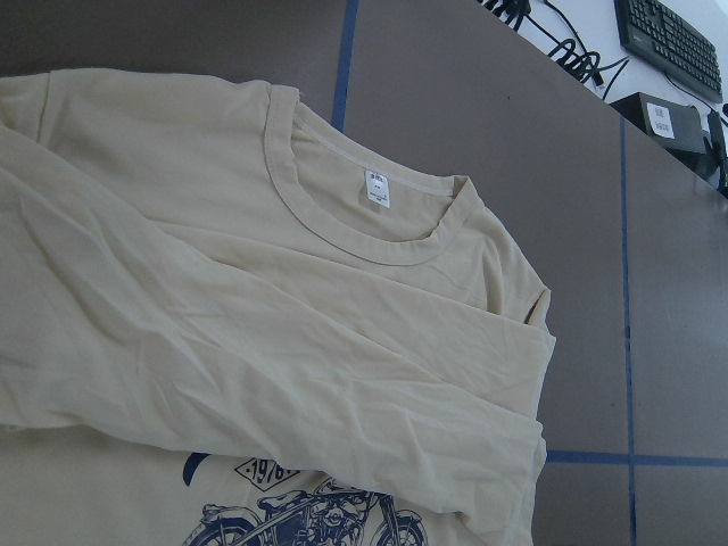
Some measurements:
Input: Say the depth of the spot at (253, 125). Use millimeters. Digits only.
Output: 324
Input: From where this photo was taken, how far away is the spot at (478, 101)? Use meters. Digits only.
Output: 0.47
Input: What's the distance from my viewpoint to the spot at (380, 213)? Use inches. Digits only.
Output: 15
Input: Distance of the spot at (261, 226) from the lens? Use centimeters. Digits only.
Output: 32
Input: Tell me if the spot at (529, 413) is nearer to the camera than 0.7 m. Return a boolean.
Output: true
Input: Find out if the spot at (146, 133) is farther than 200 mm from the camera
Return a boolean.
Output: true
